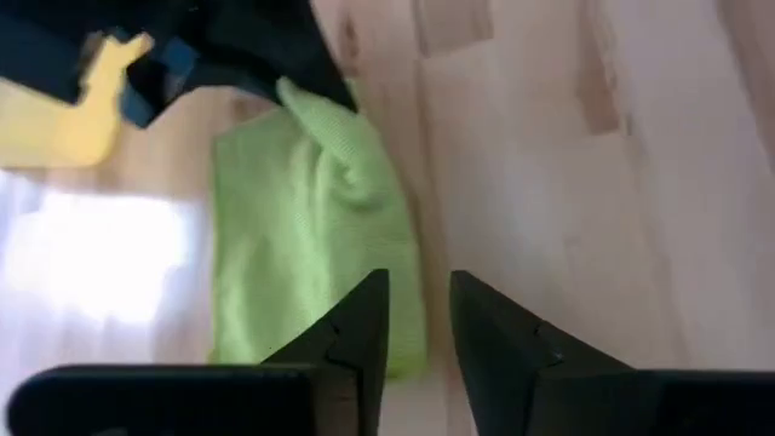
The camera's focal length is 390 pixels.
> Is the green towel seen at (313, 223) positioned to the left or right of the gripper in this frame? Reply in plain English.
Aligning the TCP with the green towel requires a shift to the left.
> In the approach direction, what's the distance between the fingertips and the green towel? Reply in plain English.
Only counting the approach direction, the green towel is forward of the fingertip plane by 7.7 cm.
